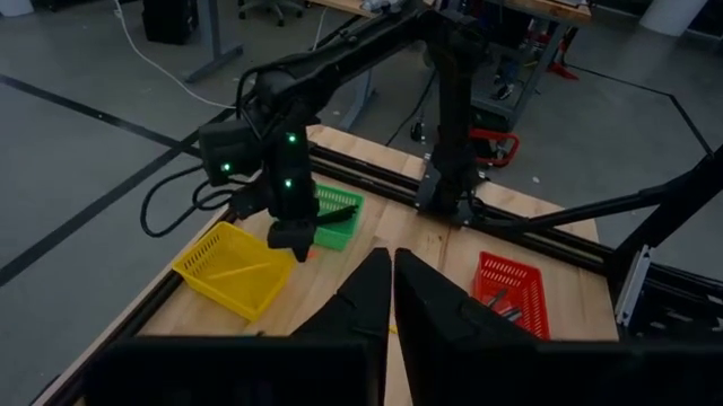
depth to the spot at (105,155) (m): 2.0
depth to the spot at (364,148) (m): 0.9
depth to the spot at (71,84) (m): 2.4
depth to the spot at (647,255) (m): 0.7
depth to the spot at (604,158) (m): 2.8
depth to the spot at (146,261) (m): 1.6
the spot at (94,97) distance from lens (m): 2.3
